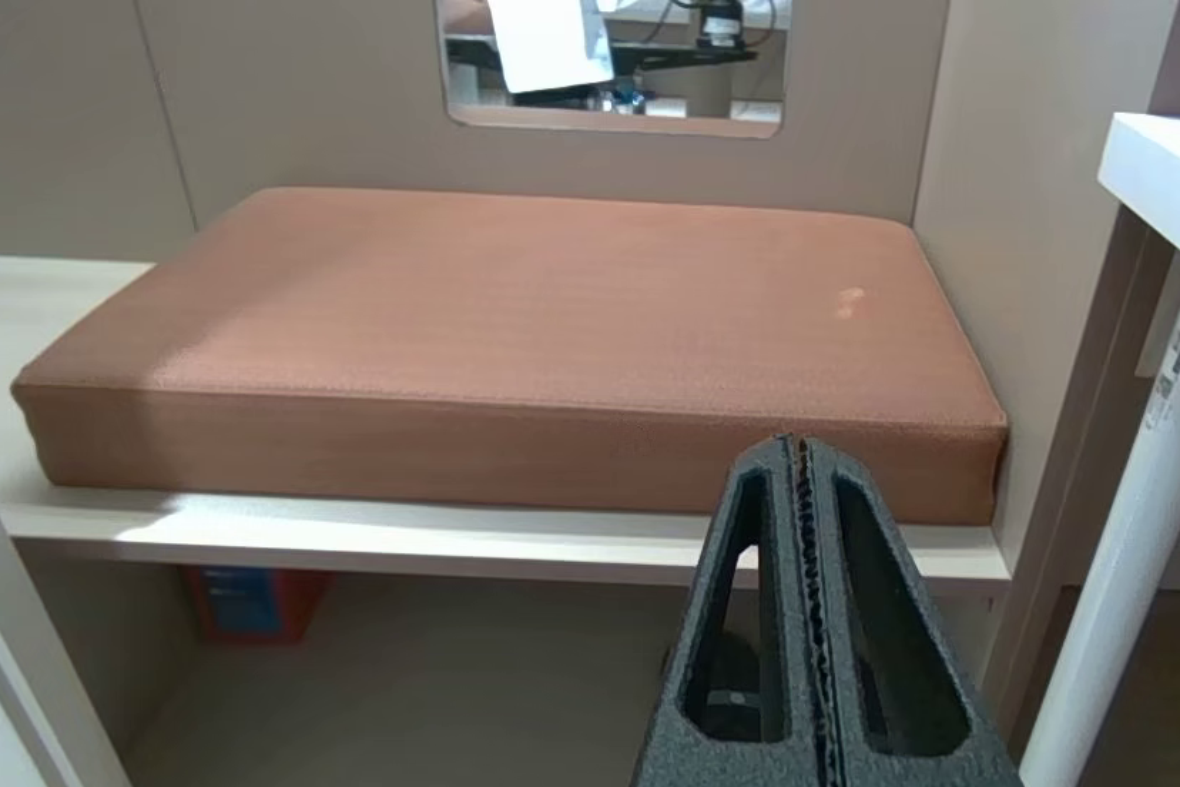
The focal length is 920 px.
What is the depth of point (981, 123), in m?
0.720
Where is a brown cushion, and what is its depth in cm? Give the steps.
Position in the image: (516, 314)
Edges: (69, 329), (984, 374)
Apparent size = sqrt((984 - 69)^2 + (374 - 329)^2) = 916 px
True size: about 64.4 cm
Depth = focal length * true size / apparent size = 920 * 64.4 / 916 = 64.7 cm
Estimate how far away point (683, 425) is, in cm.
60.6
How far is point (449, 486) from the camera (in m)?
0.633
